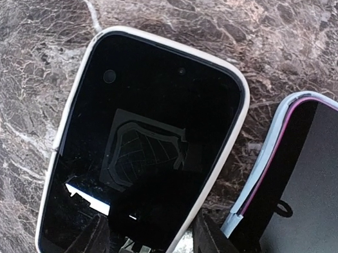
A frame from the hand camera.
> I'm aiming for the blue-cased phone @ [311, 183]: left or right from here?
From what I can see, right.
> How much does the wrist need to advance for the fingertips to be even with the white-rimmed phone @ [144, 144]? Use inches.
0.7 in.
